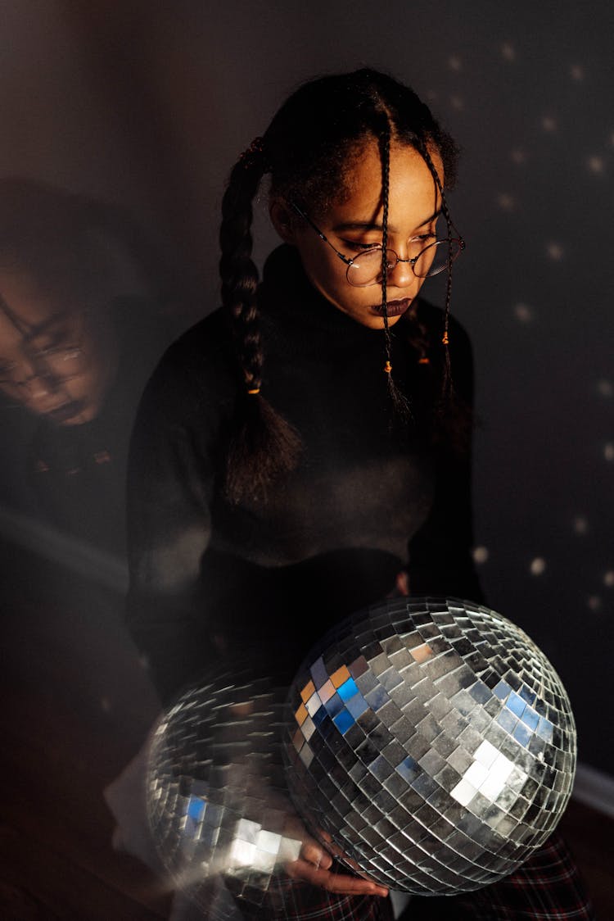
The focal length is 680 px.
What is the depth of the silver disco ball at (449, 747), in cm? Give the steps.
Edges: (430, 598), (430, 897)
True size ≈ 27.9 cm
Size in the image = 897 − 598 = 299 px
Depth = focal length × true size / size in the image = 680 × 27.9 / 299 = 63.5 cm
